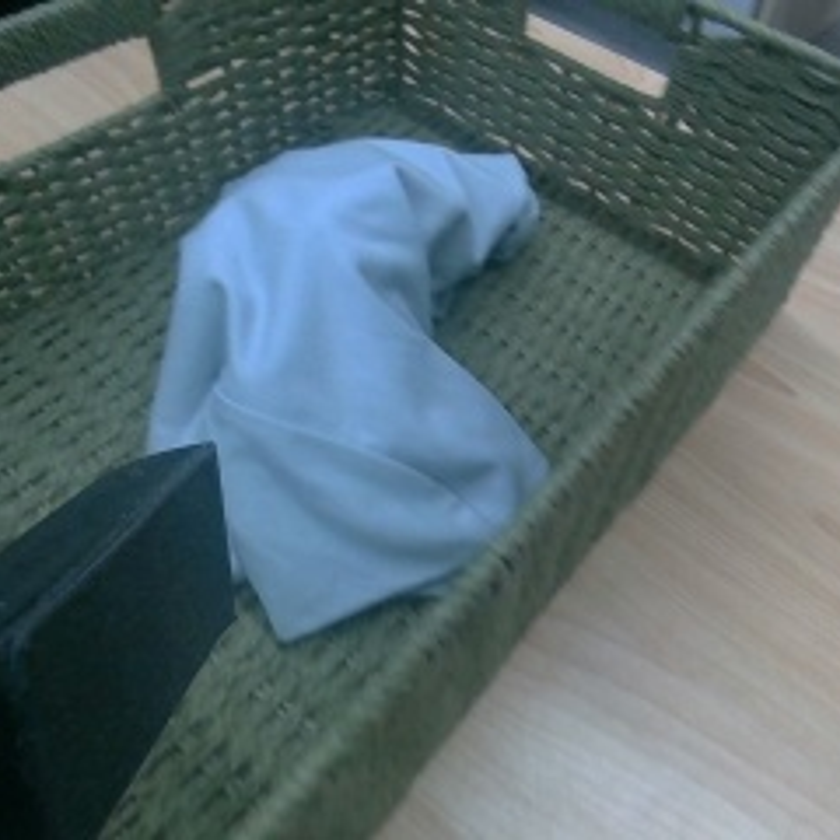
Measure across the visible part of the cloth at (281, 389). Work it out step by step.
Real size ≈ 11.0 cm
Edges: (157, 395), (478, 382)
Size in the image = sqrt((478 - 157)^2 + (395 - 382)^2) = 321 px
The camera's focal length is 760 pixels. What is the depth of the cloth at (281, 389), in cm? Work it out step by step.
Distance = focal length * real size / size in the image = 760 * 11.0 / 321 = 26.0 cm
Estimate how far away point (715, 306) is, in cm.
20.6
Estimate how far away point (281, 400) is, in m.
0.237
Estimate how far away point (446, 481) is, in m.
0.260
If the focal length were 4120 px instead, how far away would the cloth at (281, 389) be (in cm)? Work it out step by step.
Distance = focal length * real size / size in the image = 4120 * 11.0 / 321 = 141.2 cm
